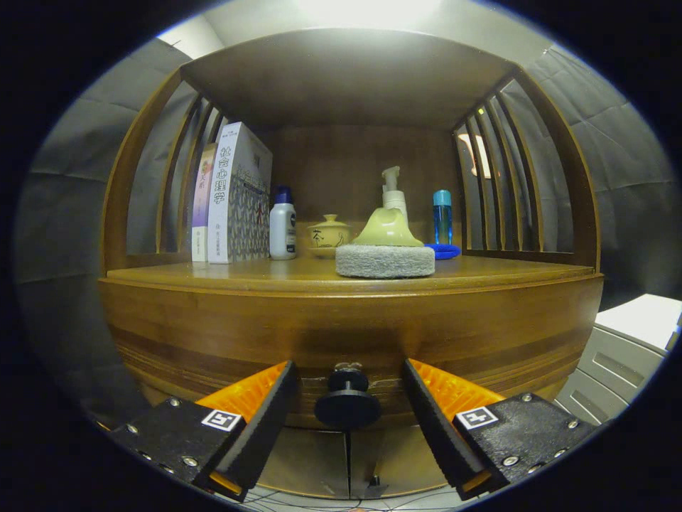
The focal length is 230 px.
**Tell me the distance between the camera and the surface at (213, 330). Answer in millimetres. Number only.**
143

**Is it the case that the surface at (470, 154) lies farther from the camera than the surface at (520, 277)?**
yes

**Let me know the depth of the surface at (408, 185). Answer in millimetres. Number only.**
491

